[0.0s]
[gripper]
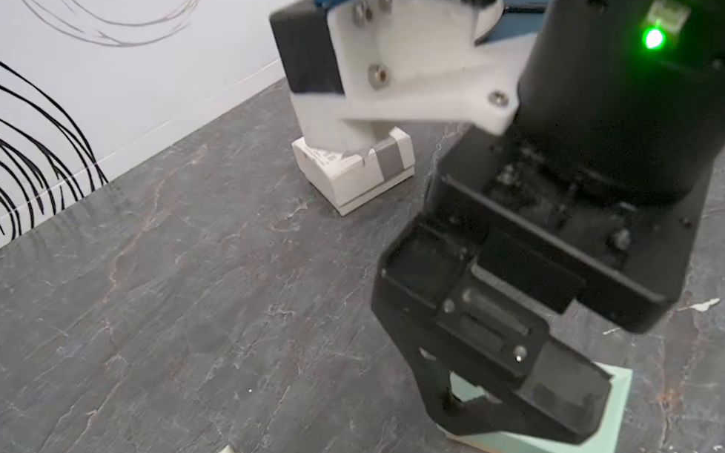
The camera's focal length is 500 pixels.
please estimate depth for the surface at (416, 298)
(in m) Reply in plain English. The surface at (416, 298) sits about 0.125 m away.
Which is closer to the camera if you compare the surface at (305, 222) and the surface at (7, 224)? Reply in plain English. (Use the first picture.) The surface at (305, 222), by the look of it.
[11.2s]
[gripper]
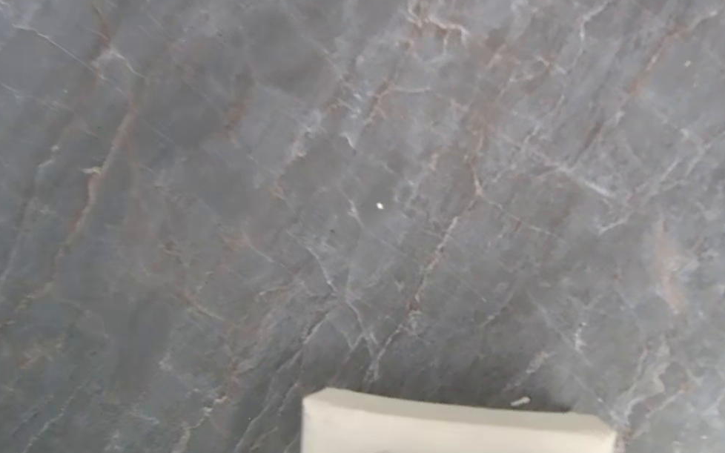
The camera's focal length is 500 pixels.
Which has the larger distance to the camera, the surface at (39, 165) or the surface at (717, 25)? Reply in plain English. The surface at (39, 165) is further.
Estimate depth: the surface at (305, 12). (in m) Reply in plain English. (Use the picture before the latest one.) That's 0.167 m.
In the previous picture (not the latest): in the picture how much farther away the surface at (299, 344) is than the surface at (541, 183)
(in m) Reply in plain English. 0.192 m, approximately.
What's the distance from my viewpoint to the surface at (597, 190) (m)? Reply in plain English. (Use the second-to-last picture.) Around 0.126 m.
